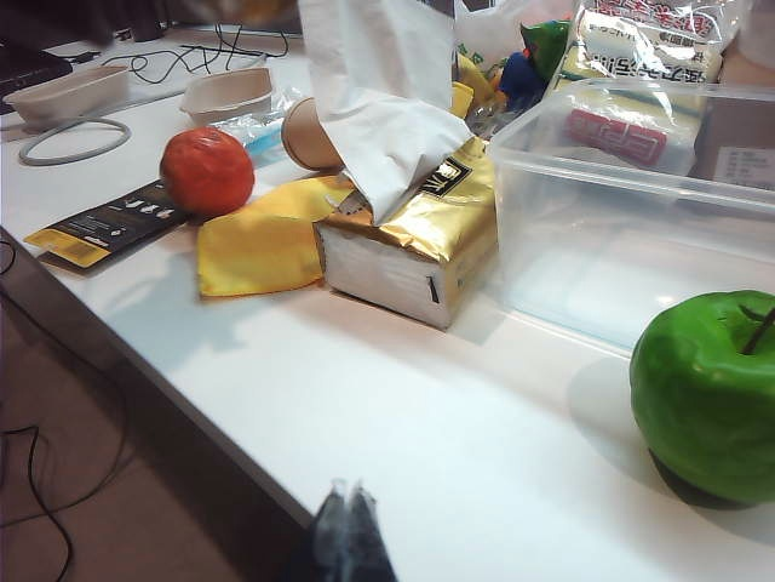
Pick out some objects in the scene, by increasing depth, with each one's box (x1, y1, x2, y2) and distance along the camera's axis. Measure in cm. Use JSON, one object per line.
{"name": "green apple", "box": [630, 291, 775, 503], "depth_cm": 19.5}
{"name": "clear plastic container", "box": [489, 80, 775, 350], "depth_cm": 26.9}
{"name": "gold tissue pack", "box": [315, 137, 496, 329], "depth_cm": 31.3}
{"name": "plastic food bag", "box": [550, 0, 750, 89], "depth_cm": 40.1}
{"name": "yellow cloth", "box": [197, 177, 354, 296], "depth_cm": 43.1}
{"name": "black yellow packet", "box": [24, 181, 190, 269], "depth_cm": 47.3}
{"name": "brown paper cup", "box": [281, 97, 343, 170], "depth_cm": 51.9}
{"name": "grey cable loop", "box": [18, 116, 132, 166], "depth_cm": 70.9}
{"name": "beige paper bowl", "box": [179, 68, 272, 126], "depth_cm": 74.5}
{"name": "beige paper bowl", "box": [2, 65, 128, 130], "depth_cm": 76.6}

